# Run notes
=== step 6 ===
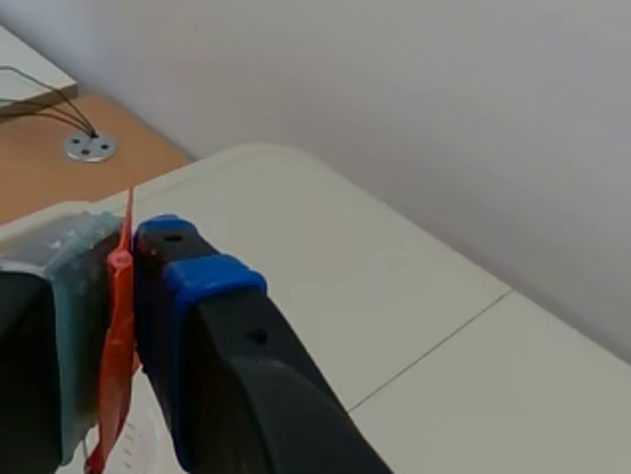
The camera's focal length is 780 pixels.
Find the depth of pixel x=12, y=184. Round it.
39 inches.
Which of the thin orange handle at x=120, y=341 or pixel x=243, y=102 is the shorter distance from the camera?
The thin orange handle at x=120, y=341.
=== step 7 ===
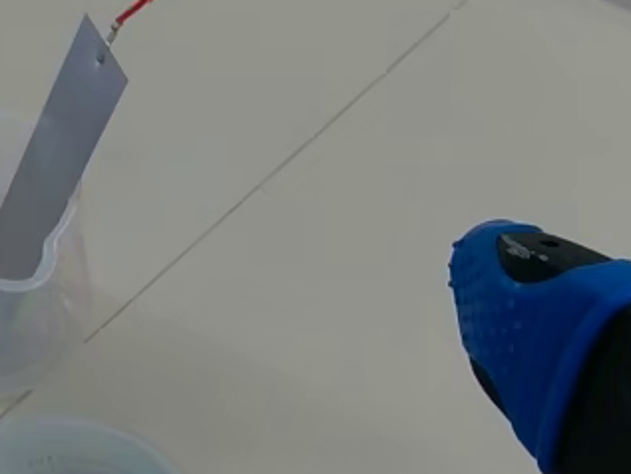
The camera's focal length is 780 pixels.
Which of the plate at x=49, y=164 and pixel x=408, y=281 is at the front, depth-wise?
The plate at x=49, y=164.
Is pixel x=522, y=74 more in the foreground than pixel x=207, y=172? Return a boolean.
False
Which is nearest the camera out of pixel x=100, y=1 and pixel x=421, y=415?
Pixel x=421, y=415.
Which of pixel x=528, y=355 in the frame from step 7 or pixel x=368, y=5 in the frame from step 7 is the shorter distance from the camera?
Pixel x=528, y=355 in the frame from step 7.
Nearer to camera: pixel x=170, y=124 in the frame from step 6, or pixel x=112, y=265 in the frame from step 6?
Pixel x=112, y=265 in the frame from step 6.
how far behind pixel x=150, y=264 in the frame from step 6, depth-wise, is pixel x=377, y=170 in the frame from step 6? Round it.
30 inches.
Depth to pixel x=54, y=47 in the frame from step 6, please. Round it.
49 inches.
